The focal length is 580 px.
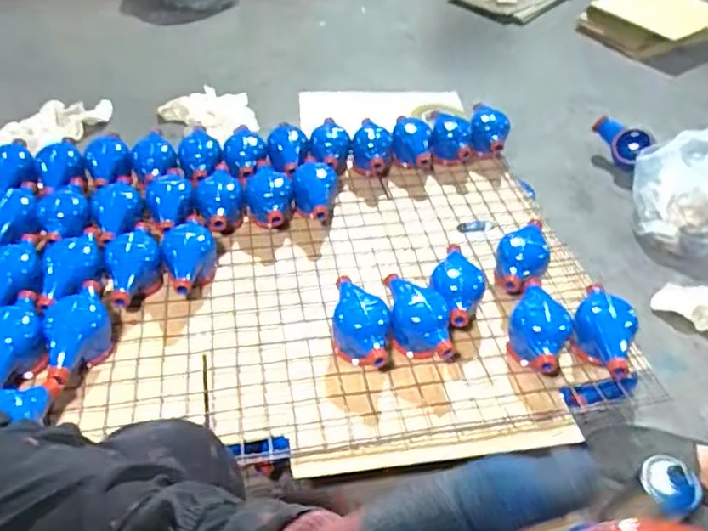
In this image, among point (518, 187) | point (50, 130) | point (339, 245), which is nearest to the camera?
point (339, 245)

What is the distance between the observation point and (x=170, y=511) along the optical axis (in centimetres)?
24.9

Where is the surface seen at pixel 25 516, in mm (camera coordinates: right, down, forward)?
(-145, 110, 254)

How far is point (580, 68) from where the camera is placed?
176.7 centimetres

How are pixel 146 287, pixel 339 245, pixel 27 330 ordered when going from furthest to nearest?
pixel 339 245 > pixel 146 287 > pixel 27 330

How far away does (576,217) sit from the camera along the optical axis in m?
1.303

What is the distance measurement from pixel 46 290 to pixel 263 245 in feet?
1.172

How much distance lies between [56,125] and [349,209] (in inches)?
32.40

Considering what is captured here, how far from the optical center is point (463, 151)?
1206mm

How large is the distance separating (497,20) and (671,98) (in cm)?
61.7

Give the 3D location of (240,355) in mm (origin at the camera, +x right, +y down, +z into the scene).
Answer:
(-170, 133, 860)

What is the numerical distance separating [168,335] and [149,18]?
59.74 inches

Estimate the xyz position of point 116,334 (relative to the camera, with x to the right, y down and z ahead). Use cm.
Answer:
(-36.7, 10.6, 88.3)

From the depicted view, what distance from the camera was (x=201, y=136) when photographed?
42.57 inches

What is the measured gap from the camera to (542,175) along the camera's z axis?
4.524 ft

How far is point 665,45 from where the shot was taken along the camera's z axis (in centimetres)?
197.4

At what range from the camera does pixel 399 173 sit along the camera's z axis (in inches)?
47.11

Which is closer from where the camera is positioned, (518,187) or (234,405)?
(234,405)

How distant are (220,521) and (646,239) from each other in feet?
3.894

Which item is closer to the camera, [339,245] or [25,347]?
[25,347]

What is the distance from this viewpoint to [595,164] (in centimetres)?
145.5

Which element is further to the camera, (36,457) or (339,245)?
(339,245)

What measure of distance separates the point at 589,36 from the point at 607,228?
103.0 cm
